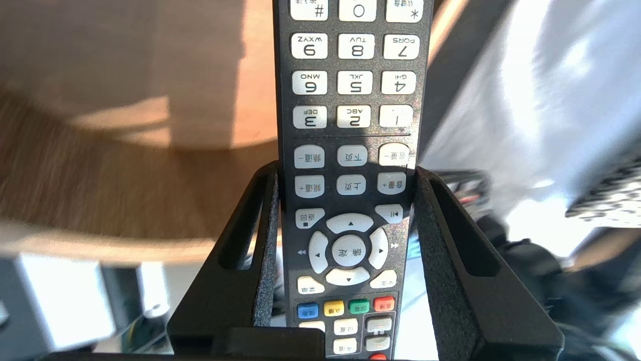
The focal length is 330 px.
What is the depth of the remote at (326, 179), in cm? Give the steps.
Actual span ≈ 5.2 cm
Opposite edges: (279, 179), (413, 179)
Apparent span = 413 - 279 = 134 px
Depth = focal length · actual span / apparent span = 330 · 5.2 / 134 = 12.8 cm
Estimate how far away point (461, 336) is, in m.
0.078
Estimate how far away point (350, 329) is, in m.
0.145
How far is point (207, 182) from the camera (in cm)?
25.6
